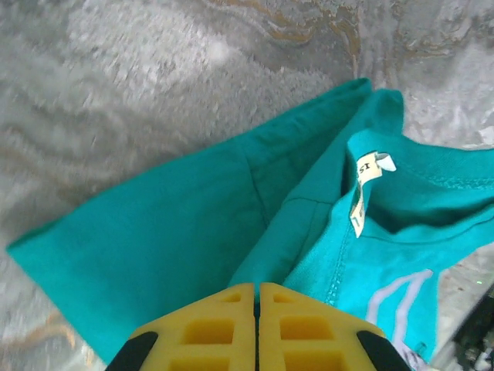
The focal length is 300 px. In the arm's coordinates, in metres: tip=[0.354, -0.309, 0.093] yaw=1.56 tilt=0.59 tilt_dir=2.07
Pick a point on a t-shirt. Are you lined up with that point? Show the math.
T-shirt: at (319, 202)
Where the gripper would land: (186, 236)
Offset right in the image: about 0.033 m
Offset up in the image: about 0.025 m
Image right, in the arm's axes = (cos(yaw), sin(yaw)) = (cos(1.56), sin(1.56)) = (0.011, 1.000)
Image up, in the arm's axes = (-sin(yaw), cos(yaw)) = (-1.000, 0.011)
Move = offset right * image right + offset up * image up = 0.033 * (0.011, 1.000) + 0.025 * (-1.000, 0.011) = (-0.025, 0.033) m
Goal = tip + move = (0.354, -0.309) + (-0.025, 0.033) = (0.329, -0.276) m
Length of the move = sqrt((-0.025)^2 + 0.033^2) = 0.041 m
Lined up (within 0.02 m)? 0.041 >= 0.02, so no
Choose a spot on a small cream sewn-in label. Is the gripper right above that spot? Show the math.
Small cream sewn-in label: at (371, 165)
Where the gripper would land: (186, 236)
Offset right in the image: about 0.065 m
Offset up in the image: about 0.037 m
Image right, in the arm's axes = (cos(yaw), sin(yaw)) = (cos(1.56), sin(1.56)) = (0.011, 1.000)
Image up, in the arm's axes = (-sin(yaw), cos(yaw)) = (-1.000, 0.011)
Move = offset right * image right + offset up * image up = 0.065 * (0.011, 1.000) + 0.037 * (-1.000, 0.011) = (-0.036, 0.065) m
Goal = tip + move = (0.354, -0.309) + (-0.036, 0.065) = (0.318, -0.244) m
Length of the move = sqrt((-0.036)^2 + 0.065^2) = 0.074 m
Lined up (within 0.02 m)? 0.074 >= 0.02, so no
